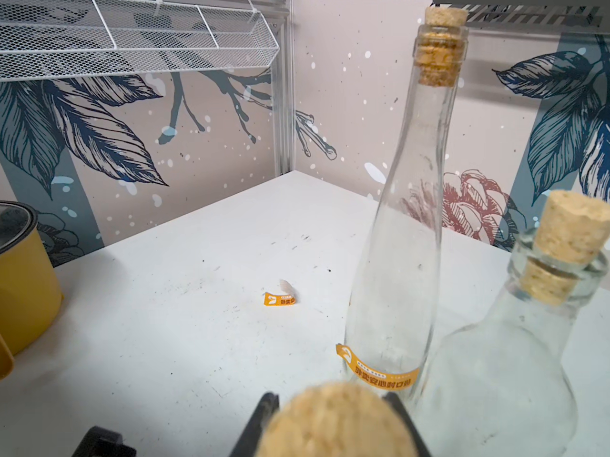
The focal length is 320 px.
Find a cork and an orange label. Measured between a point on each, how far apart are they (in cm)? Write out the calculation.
Cork: at (578, 223), depth ≈ 10.6 cm
Orange label: at (387, 381), depth ≈ 26.2 cm
Gap across the image ≈ 12.4 cm
Depth gap = 26.2 − 10.6 = 15.6 cm
Total distance = √(gap across the image² + depth gap²) = √(12.4² + 15.6²) = 19.9 cm
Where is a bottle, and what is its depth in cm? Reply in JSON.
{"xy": [492, 403], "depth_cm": 13.8}
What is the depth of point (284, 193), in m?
0.74
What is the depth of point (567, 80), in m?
0.49
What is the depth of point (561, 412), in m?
0.14
